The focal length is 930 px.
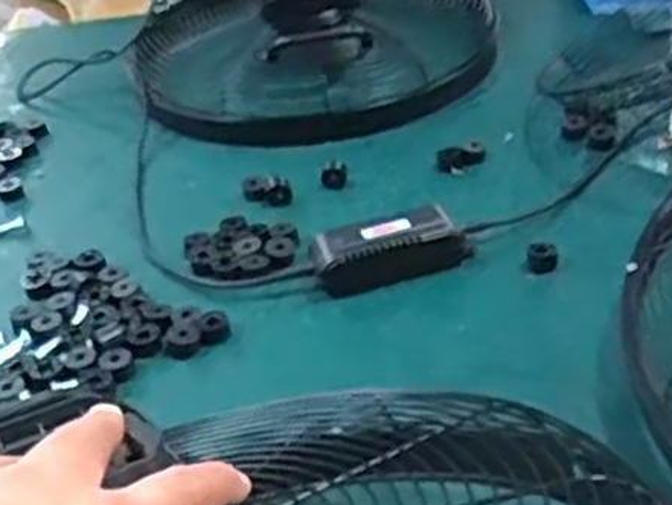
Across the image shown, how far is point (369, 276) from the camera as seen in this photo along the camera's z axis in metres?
0.771

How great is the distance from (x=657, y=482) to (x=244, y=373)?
30.4 centimetres

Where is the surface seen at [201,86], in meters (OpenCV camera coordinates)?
(-0.156, -0.193, 1.095)

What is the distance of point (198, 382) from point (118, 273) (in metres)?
0.164

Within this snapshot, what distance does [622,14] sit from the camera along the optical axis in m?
1.154

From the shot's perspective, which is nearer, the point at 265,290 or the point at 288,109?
the point at 265,290

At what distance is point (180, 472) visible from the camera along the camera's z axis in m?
0.296

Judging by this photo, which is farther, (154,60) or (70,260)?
(154,60)

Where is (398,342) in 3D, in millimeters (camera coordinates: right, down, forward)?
(49, 70, 723)

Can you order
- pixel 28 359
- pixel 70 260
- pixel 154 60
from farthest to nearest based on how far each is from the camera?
pixel 154 60 > pixel 70 260 > pixel 28 359

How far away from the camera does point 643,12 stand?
116.6 centimetres

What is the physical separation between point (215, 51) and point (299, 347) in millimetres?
515

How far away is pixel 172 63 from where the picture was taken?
3.717 ft

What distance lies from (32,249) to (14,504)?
68.0 centimetres

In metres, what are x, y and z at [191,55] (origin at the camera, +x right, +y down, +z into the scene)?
(-0.173, -0.236, 1.129)

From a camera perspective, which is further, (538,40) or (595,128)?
(538,40)

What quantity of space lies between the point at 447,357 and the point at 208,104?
1.645 ft

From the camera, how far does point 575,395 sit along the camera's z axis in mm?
649

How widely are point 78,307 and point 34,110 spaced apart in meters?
0.482

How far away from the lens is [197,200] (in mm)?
929

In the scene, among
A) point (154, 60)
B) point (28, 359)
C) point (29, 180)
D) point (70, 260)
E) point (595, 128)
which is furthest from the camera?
point (154, 60)

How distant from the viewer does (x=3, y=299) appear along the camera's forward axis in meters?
0.810

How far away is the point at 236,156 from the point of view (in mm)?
986
